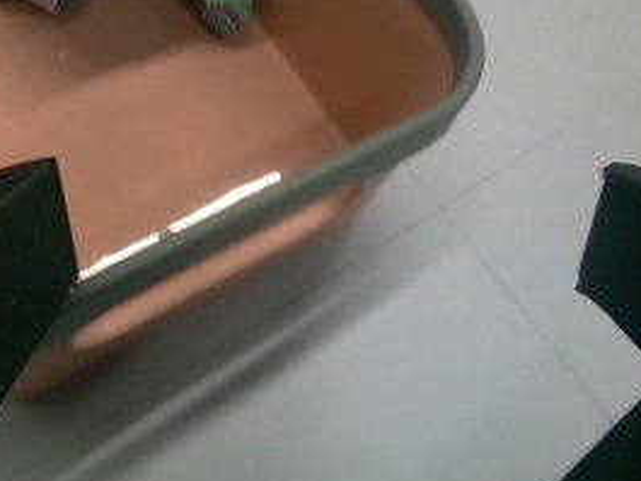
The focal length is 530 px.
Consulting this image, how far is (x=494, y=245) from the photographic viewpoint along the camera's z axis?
0.223m

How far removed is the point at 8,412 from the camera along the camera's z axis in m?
0.160

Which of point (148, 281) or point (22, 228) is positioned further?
point (148, 281)

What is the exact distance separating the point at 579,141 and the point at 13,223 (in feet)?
0.840

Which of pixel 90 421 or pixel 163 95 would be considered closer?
pixel 90 421

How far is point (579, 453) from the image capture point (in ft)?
0.649

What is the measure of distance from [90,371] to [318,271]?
0.087 m

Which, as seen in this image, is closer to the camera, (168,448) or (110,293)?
(110,293)

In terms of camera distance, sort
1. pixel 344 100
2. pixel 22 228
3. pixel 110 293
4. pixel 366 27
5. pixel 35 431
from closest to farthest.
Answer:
pixel 22 228, pixel 110 293, pixel 35 431, pixel 366 27, pixel 344 100

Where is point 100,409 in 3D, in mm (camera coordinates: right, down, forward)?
(-71, 55, 166)

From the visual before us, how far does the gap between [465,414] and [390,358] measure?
3.3 centimetres

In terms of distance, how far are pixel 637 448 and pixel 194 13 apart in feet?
0.842

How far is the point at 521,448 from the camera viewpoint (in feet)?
0.632

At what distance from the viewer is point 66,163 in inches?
7.69

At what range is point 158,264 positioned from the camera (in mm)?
106

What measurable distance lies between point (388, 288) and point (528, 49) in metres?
0.162

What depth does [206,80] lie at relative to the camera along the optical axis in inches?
8.79

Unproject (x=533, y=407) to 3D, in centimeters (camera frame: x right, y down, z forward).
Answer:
(7.9, 6.2, 20.0)

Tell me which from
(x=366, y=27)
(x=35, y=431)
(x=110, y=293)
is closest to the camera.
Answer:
(x=110, y=293)

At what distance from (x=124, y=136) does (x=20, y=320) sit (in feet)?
0.484

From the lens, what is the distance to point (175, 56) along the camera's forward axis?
8.83 inches

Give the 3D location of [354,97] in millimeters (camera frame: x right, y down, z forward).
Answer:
(13, -58, 211)

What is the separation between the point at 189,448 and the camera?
0.549ft
